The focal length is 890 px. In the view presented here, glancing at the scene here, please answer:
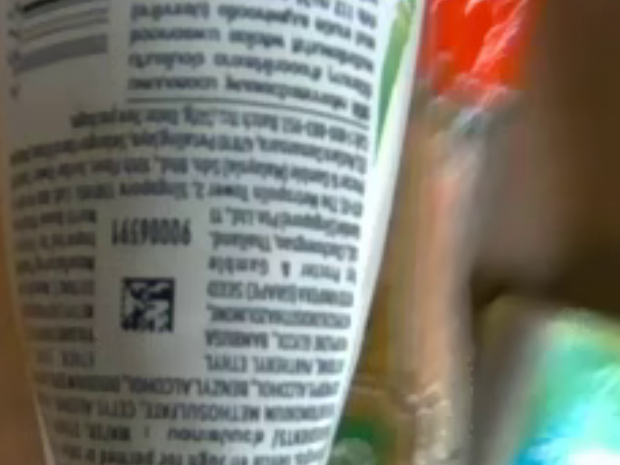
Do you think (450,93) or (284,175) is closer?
(284,175)

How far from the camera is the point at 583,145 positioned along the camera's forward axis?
246mm

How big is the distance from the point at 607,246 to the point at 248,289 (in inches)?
7.91

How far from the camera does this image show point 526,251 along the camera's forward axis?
240 mm

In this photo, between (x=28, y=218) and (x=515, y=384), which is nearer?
(x=28, y=218)

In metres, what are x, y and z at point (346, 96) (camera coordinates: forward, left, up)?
(0.073, -0.003, 0.011)

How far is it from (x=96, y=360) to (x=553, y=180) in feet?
0.629

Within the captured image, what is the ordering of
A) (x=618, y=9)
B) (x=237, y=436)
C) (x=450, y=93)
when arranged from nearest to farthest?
(x=237, y=436)
(x=450, y=93)
(x=618, y=9)

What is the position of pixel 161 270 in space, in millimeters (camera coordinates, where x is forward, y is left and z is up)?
(68, 12, -3)

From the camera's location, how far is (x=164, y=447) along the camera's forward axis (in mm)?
69

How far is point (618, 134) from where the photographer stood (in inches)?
9.86

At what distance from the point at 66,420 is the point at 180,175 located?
23mm

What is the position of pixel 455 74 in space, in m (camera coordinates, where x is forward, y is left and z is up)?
(0.165, -0.025, 0.028)

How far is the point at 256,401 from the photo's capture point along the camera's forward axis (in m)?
0.070

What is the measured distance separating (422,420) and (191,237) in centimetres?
11.2

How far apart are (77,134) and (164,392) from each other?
0.072 feet

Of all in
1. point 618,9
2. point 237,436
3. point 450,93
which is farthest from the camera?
point 618,9

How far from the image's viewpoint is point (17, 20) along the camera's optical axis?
0.245 ft

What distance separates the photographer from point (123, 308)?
6.9 cm

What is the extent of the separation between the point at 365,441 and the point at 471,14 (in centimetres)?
8.1

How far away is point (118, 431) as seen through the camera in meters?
0.069

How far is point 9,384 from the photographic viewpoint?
18.5 cm

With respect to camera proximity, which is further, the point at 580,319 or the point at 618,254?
the point at 618,254
